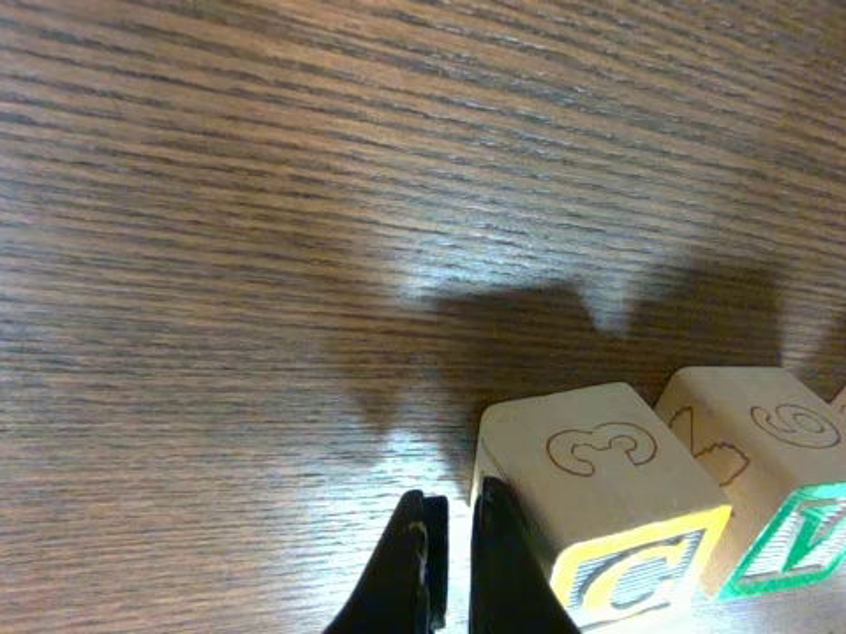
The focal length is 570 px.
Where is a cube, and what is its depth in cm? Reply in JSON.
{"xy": [811, 481], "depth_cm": 9.0}
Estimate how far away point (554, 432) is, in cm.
9.5
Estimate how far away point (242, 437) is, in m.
0.089
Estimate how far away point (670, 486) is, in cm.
8.7
